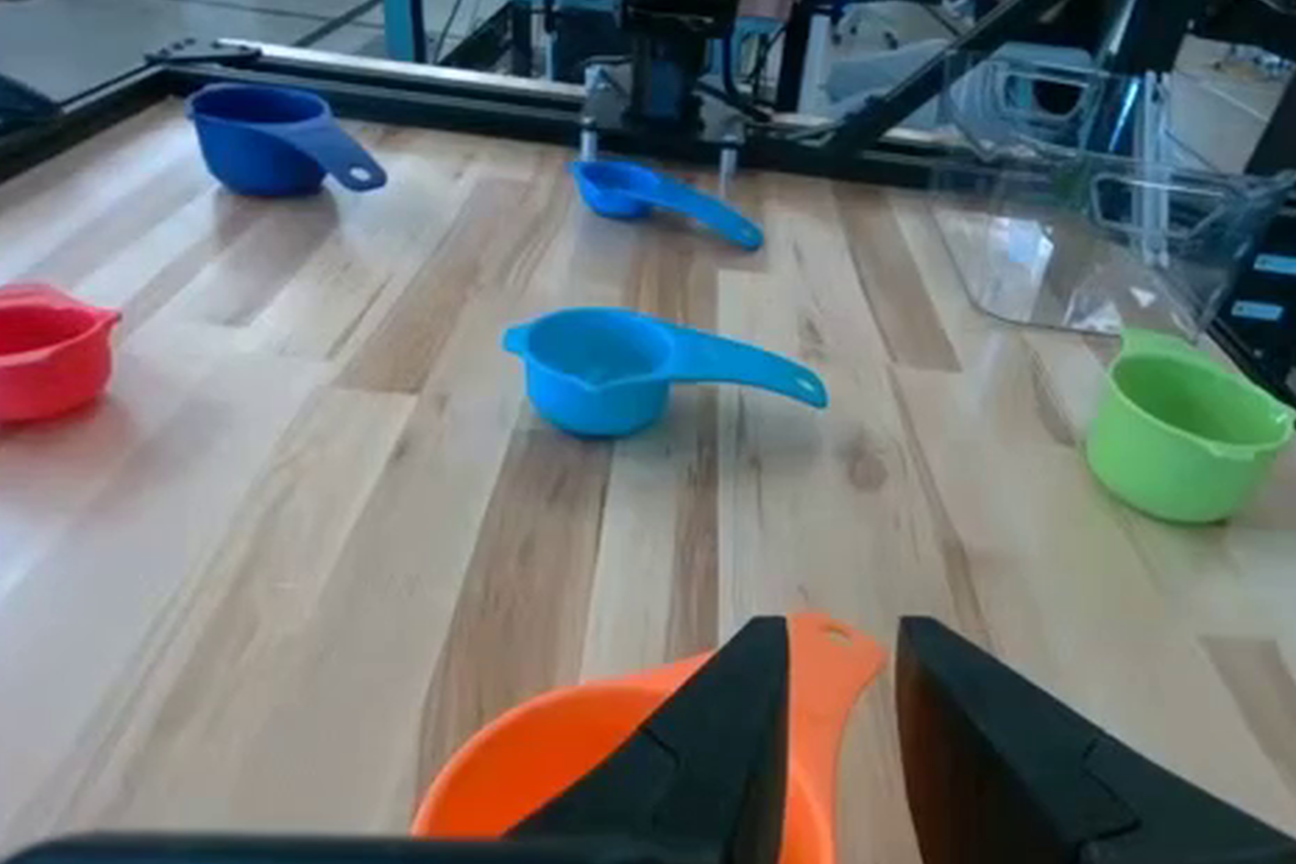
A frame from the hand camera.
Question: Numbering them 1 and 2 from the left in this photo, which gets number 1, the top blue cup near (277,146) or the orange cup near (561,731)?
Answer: the top blue cup

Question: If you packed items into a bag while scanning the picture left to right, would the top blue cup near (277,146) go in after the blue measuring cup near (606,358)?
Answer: no

